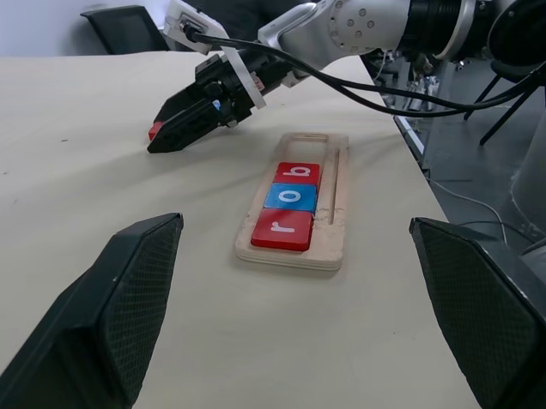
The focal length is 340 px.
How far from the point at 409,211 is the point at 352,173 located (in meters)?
0.057

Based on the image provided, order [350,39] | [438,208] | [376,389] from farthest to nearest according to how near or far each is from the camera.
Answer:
1. [350,39]
2. [438,208]
3. [376,389]

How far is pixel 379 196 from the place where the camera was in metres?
0.229

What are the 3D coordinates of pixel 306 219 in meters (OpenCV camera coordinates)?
(0.019, 0.009, 0.194)

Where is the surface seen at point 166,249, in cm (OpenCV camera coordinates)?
(-2.8, 1.2, 8.7)

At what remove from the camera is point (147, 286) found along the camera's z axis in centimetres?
7.3

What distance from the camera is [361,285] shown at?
0.547ft

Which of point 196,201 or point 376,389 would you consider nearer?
point 376,389

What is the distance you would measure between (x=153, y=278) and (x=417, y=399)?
100 millimetres

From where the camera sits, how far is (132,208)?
228 millimetres

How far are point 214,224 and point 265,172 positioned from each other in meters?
0.069

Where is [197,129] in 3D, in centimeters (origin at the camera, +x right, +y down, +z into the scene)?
(-6.5, -6.6, 29.1)

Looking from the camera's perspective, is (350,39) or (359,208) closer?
(359,208)

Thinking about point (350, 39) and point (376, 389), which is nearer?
point (376, 389)

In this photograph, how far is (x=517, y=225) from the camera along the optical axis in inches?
46.89

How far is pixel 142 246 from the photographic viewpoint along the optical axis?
73 mm

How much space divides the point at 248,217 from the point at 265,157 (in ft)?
0.295

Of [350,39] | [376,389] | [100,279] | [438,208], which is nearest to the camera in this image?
[100,279]

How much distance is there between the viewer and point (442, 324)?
85 millimetres

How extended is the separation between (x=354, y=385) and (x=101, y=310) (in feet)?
0.329

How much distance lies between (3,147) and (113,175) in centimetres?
15.6

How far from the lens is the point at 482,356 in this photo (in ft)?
0.226

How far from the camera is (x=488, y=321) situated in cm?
6.7
